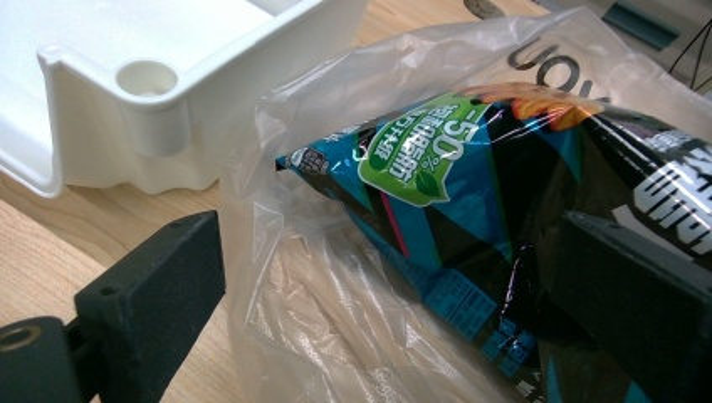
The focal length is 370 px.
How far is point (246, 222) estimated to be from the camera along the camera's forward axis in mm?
135

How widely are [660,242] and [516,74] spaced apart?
0.185 metres

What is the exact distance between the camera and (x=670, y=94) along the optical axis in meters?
0.212

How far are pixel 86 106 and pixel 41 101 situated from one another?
0.336 ft

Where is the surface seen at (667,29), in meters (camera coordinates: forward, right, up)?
(1.135, 0.975, 0.537)

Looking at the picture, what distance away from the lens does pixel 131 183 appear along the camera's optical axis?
164 mm

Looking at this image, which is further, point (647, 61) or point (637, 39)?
point (637, 39)

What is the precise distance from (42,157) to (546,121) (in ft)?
0.674

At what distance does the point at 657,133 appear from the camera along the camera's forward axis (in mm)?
111

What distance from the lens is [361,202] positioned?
147 mm

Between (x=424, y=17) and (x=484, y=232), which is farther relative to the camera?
(x=424, y=17)

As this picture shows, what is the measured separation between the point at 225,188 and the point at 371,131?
0.234ft

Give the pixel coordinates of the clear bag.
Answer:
[336, 83]

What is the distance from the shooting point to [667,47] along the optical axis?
3.817 ft

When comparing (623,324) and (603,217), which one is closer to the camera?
(623,324)

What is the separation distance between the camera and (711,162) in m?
0.105

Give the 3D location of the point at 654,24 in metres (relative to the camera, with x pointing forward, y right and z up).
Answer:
(1.138, 0.937, 0.555)

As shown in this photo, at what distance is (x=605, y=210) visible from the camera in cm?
11.1
